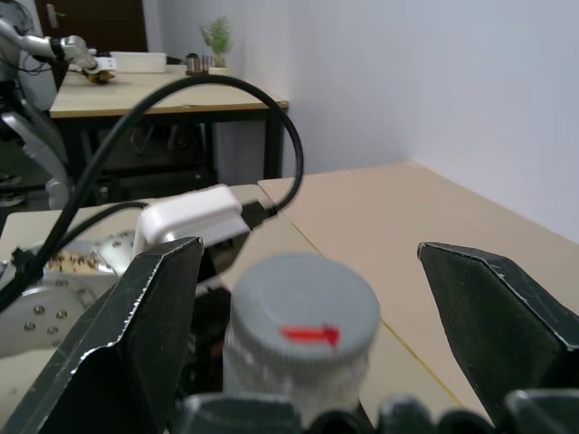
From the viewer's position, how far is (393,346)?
348 mm

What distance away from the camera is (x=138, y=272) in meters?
0.072

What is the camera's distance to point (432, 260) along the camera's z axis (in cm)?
9.6

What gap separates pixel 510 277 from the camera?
0.070 m

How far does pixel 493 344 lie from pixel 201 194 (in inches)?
5.36

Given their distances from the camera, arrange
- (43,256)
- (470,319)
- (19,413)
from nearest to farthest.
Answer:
(19,413), (470,319), (43,256)

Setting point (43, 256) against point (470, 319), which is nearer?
point (470, 319)

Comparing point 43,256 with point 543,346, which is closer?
point 543,346

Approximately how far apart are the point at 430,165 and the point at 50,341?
0.796m

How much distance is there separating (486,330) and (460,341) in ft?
0.037

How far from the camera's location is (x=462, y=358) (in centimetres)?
8.2

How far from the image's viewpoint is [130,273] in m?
0.072

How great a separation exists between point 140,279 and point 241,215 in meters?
0.109

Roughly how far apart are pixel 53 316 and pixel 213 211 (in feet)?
0.450

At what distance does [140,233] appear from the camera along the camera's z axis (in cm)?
17.0

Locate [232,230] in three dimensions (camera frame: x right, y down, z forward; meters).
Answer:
(-0.025, 0.006, 0.167)

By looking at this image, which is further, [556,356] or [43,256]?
[43,256]

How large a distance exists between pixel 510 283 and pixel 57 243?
0.662ft

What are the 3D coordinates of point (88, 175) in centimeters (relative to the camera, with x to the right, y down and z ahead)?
(-9.5, -2.0, 17.1)

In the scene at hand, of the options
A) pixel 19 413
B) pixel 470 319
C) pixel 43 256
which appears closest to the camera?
pixel 19 413

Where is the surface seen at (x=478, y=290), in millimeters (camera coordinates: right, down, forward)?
(41, 16, 76)

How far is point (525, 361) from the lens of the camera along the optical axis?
0.064 meters

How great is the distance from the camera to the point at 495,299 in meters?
0.071
